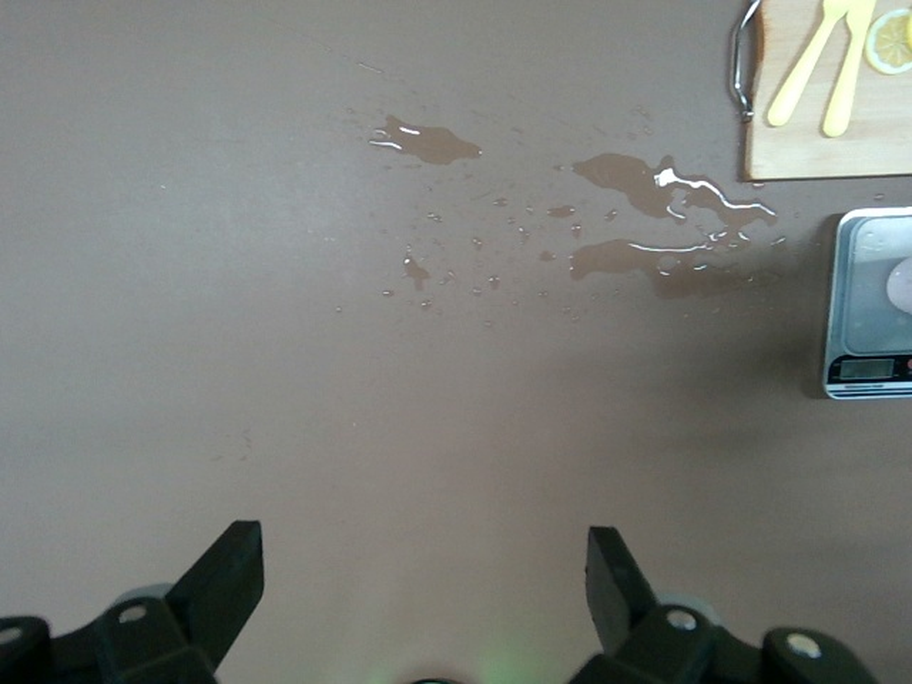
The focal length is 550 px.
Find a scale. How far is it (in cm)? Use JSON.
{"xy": [869, 334], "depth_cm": 57.1}
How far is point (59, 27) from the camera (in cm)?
55.5
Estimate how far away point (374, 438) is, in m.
0.641
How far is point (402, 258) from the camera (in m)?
0.599
